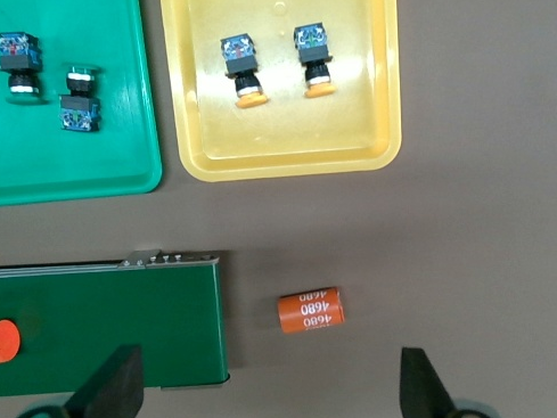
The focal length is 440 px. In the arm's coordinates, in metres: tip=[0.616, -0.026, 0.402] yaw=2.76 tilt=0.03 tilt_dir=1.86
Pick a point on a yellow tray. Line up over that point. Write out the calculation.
Yellow tray: at (292, 161)
Where the gripper would land: (286, 199)
Error right in the image ≈ 0.007 m
Error up in the image ≈ 0.049 m
Image right, in the arm's axes = (cos(yaw), sin(yaw)) = (cos(2.76), sin(2.76)) = (-0.928, 0.372)
Image up, in the arm's axes = (-sin(yaw), cos(yaw)) = (-0.372, -0.928)
Move = error right · image right + error up · image up = 0.007 · (-0.928, 0.372) + 0.049 · (-0.372, -0.928) = (-0.025, -0.043) m
New position = tip + move = (0.616, -0.026) + (-0.025, -0.043) = (0.591, -0.069) m
Length of the move = √((-0.025)² + (-0.043)²) = 0.050 m
Lined up before moving (within 0.02 m)? 0.050 ≥ 0.02, so no
